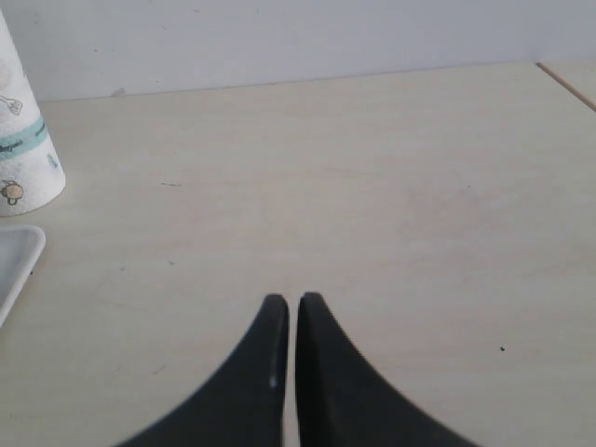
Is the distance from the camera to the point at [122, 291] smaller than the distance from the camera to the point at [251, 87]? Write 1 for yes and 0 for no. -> 1
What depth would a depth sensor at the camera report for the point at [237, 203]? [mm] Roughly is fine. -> 437
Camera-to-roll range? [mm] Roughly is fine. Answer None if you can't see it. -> 423
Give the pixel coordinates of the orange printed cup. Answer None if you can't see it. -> None
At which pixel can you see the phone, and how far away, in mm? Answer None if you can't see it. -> None
